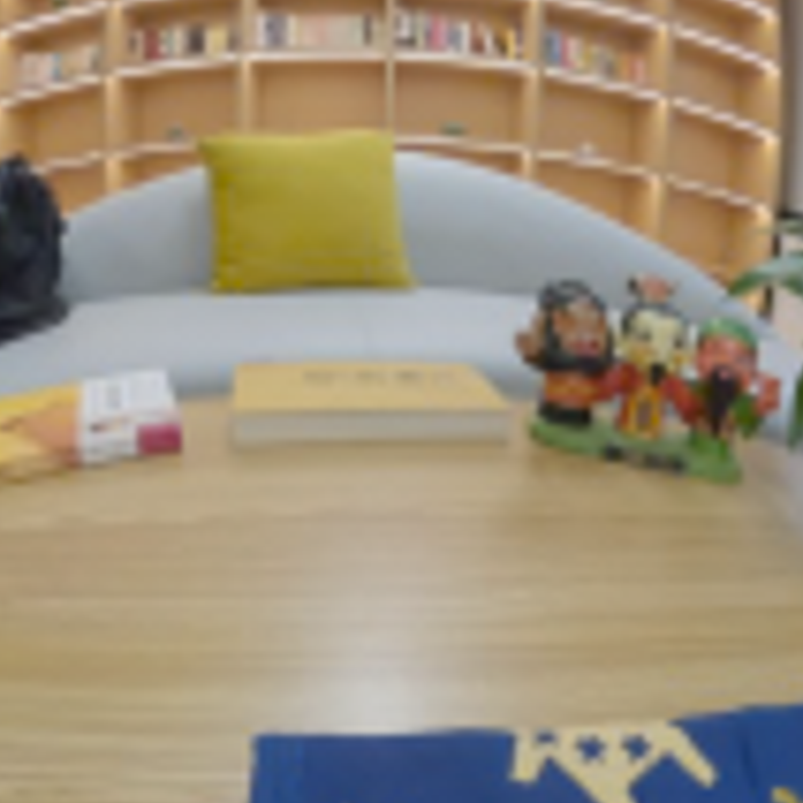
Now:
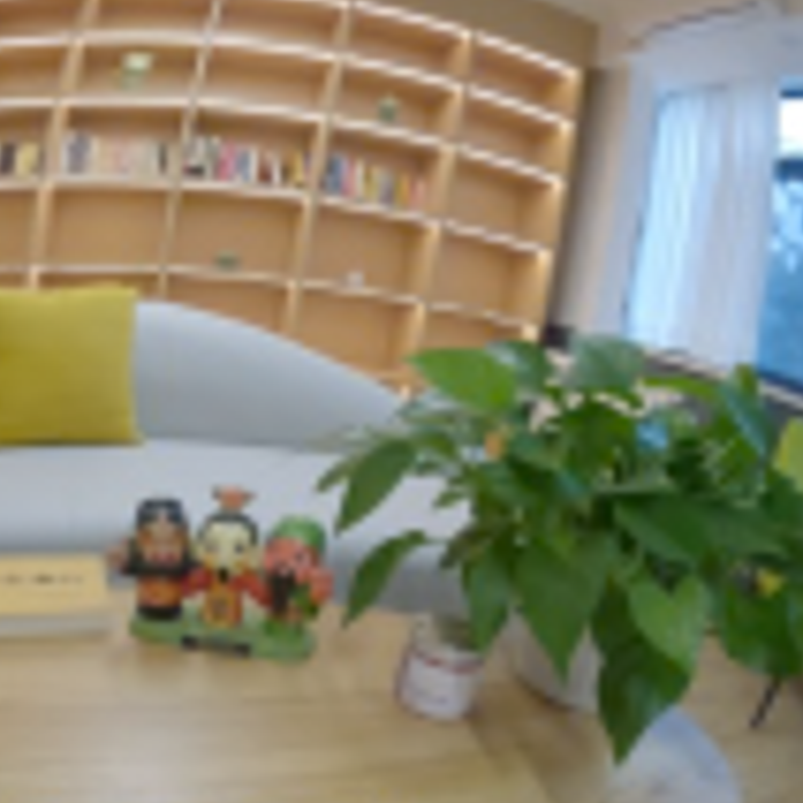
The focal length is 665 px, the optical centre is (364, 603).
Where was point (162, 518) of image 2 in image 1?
[583, 301]
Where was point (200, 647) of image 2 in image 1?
[627, 459]
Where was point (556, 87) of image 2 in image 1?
out of view
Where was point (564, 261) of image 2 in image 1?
[790, 146]
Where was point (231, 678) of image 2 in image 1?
[675, 494]
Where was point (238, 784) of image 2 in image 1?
[749, 613]
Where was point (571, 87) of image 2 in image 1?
out of view
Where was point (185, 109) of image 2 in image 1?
out of view
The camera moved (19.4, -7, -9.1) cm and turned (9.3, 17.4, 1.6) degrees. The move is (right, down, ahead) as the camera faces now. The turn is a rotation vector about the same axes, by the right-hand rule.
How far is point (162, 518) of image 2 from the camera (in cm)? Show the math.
Match in image 1: (583, 301)
Lens distortion: too large to triangulate
Depth ~ 57.8 cm
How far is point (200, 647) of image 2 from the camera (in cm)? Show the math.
Match in image 1: (627, 459)
Lens distortion: too large to triangulate
Depth ~ 60.1 cm
